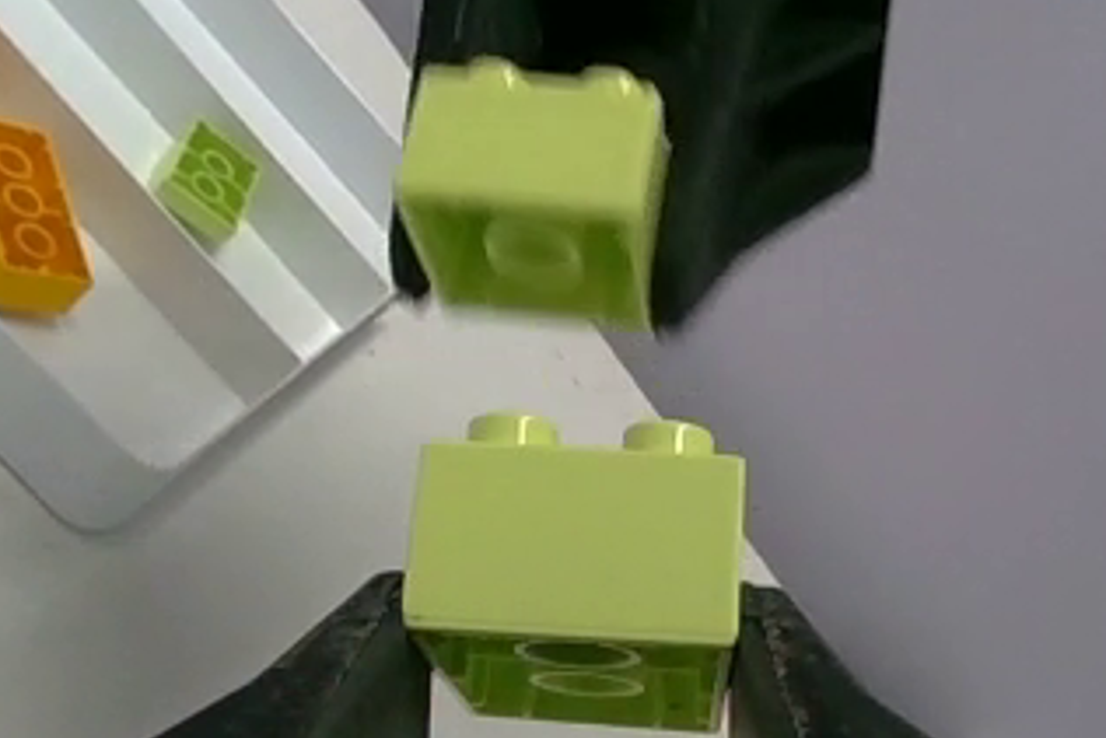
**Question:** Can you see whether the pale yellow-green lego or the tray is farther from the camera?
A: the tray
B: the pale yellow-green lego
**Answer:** A

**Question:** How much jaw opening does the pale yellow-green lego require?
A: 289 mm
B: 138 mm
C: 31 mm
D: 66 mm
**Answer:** C

